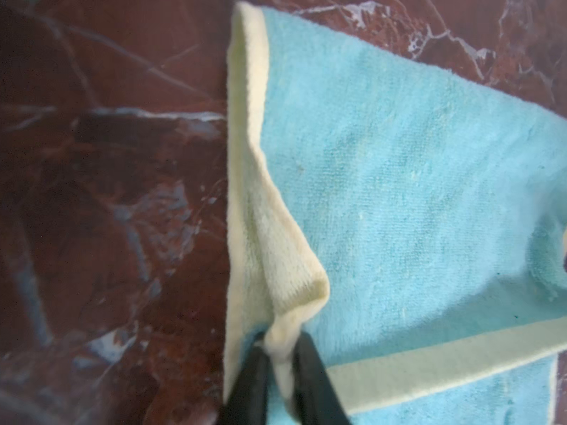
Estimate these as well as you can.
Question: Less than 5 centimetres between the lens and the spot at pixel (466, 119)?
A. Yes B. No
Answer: B.

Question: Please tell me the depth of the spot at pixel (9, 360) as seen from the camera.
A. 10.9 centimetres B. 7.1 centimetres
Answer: B.

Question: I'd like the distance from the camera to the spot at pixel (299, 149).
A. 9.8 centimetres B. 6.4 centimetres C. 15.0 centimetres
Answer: A.

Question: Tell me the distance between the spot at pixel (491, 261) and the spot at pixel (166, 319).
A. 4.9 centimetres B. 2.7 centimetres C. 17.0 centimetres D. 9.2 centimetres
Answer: C.

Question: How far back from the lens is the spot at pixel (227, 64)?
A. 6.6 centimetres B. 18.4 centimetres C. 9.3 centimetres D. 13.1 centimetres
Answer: C.

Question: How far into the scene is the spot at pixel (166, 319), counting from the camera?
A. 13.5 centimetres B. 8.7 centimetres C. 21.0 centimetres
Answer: B.

